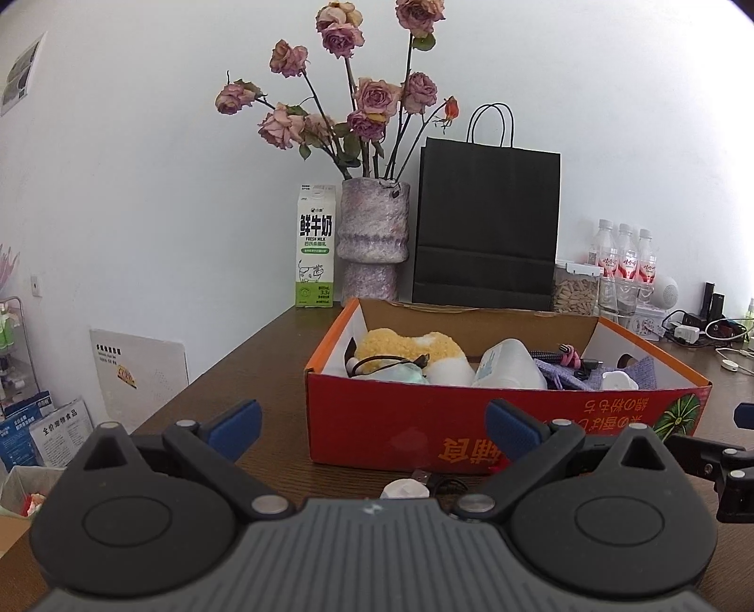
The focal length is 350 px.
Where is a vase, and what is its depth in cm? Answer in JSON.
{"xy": [372, 230], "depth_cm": 59.5}
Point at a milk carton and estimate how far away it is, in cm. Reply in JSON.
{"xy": [315, 245], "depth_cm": 64.0}
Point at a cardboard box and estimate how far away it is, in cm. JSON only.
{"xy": [362, 423], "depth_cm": 21.3}
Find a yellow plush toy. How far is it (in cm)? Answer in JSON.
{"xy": [448, 366], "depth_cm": 29.2}
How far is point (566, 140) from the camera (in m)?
0.616
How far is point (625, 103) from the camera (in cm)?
56.5
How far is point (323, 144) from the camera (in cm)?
54.6
